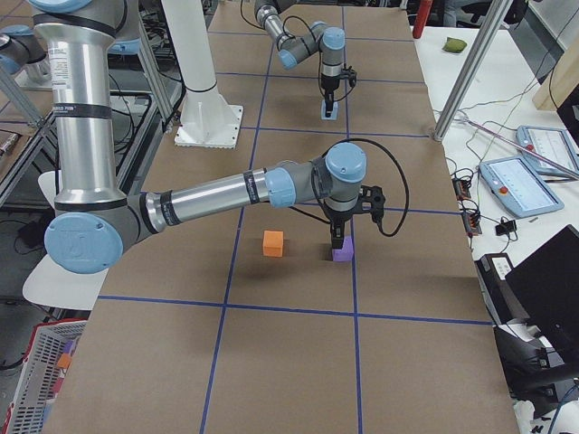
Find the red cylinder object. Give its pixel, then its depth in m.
(423, 13), 1.993 m
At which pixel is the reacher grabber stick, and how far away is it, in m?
(461, 116), 1.680 m
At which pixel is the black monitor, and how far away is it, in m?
(545, 284), 0.869 m
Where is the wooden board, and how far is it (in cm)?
(561, 81), 159.7 cm
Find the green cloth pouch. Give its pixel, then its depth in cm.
(452, 44), 201.8 cm
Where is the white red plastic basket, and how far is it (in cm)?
(52, 346), 166.2 cm
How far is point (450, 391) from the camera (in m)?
0.886
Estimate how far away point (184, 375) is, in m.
0.909
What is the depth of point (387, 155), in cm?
139.1
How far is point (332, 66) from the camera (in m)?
1.229
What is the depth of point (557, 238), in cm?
80.6
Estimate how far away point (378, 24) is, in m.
2.002
